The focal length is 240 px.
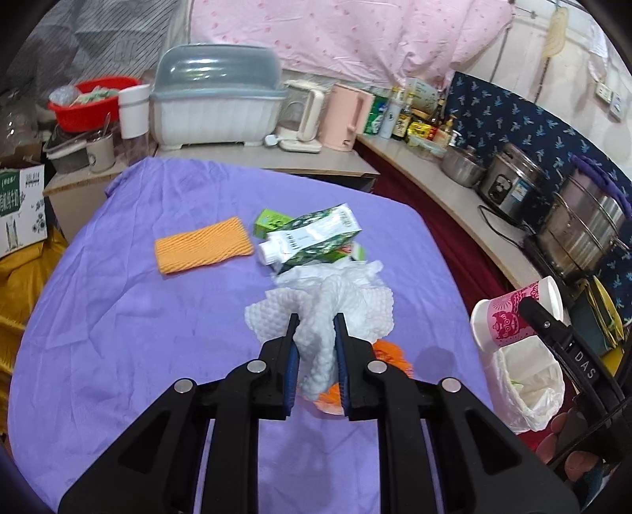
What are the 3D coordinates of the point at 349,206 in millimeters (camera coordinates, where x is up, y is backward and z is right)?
(104, -496, 68)

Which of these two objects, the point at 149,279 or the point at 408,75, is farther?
the point at 408,75

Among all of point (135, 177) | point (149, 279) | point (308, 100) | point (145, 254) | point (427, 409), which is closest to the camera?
point (427, 409)

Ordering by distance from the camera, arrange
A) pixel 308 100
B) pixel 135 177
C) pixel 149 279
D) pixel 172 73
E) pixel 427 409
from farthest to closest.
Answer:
pixel 308 100, pixel 172 73, pixel 135 177, pixel 149 279, pixel 427 409

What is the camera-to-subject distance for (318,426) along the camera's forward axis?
0.646 feet

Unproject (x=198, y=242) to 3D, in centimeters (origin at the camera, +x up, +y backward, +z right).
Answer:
(1.9, -30.3, -16.1)

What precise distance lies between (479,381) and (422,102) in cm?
125.4

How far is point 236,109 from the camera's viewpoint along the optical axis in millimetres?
545

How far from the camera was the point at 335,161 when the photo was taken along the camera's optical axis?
2.435ft

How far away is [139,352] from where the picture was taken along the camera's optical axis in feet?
0.620

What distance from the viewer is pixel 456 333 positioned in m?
0.330

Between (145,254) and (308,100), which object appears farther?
(308,100)

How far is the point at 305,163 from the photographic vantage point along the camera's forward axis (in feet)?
2.190

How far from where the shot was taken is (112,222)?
287 mm

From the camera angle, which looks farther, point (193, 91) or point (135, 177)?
point (193, 91)

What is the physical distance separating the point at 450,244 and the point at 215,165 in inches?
26.30

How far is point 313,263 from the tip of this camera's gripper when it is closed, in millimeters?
184

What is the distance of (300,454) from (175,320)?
7.49 inches

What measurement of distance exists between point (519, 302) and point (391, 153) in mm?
782

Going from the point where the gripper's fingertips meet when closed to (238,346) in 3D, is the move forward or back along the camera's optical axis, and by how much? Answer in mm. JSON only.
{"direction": "forward", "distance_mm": 104}

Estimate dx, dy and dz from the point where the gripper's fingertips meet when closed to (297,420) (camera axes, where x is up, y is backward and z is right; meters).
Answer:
(-0.124, -0.066, -0.018)

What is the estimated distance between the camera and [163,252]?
268 millimetres

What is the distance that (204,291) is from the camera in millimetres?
267

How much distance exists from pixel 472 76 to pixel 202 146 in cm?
131.9

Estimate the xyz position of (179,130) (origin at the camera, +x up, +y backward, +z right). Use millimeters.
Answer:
(343, -519, -375)

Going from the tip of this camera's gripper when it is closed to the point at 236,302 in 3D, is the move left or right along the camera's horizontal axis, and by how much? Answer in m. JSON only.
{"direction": "left", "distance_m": 0.094}

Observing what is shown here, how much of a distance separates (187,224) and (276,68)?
57.5cm
